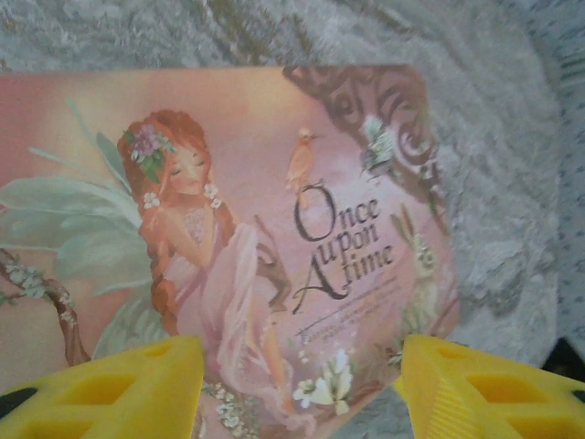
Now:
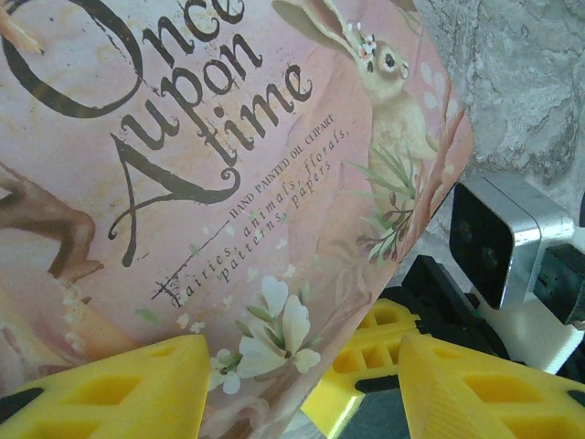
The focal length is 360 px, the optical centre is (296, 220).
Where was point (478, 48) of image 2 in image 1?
[461, 207]
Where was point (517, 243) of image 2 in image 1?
hidden
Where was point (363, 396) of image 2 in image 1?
out of view
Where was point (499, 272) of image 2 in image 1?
hidden
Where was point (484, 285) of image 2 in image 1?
hidden
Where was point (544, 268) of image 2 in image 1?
hidden
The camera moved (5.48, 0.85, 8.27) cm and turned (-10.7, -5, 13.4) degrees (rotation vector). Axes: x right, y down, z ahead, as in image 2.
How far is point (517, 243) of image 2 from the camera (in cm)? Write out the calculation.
Match in image 1: hidden, so can't triangulate
Estimated depth ~ 12.0 cm
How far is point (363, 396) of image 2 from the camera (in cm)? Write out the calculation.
Match in image 1: out of view, so can't triangulate
Estimated depth ~ 13.5 cm
